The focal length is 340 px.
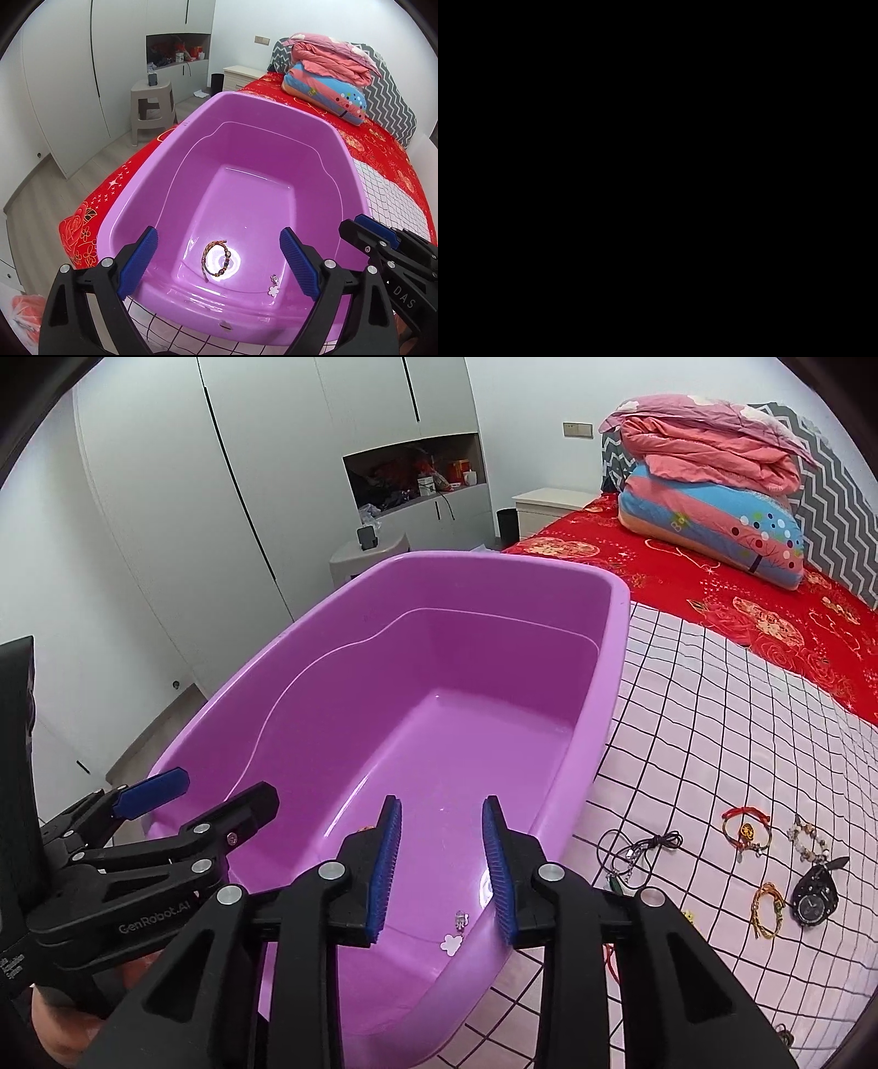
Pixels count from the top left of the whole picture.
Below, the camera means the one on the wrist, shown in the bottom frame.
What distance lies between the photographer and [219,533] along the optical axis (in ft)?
3.007

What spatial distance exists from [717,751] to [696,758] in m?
0.037

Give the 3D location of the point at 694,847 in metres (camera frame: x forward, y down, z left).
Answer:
(0.246, 0.113, -0.245)

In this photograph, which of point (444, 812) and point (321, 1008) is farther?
point (444, 812)

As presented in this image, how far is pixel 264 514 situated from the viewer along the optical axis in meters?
1.004

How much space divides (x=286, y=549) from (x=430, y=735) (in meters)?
1.257

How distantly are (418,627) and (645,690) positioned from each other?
29.9 centimetres

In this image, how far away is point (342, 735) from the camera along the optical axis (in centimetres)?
33.5

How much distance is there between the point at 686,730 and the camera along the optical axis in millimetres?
329

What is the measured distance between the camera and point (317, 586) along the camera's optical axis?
1.359 meters

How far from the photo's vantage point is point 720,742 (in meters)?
0.307

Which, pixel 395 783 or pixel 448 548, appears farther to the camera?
pixel 448 548

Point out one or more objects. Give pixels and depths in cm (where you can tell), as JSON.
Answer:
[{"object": "red string bracelet", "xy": [747, 831]}, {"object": "pale beaded bracelet", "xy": [807, 839]}, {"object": "tangled black cord necklace", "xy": [636, 856]}, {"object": "black grid", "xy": [714, 741], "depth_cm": 31.1}, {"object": "black wristwatch", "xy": [816, 896]}, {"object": "yellow braided bracelet", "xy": [766, 908]}]

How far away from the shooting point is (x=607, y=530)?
2.710ft

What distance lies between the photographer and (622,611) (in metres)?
0.195

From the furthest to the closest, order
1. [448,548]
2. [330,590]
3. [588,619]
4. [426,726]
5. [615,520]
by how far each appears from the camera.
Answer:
[448,548]
[330,590]
[615,520]
[426,726]
[588,619]

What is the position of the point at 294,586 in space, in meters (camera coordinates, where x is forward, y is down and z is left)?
(1.277, -0.630, 0.638)

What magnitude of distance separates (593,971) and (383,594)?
347mm
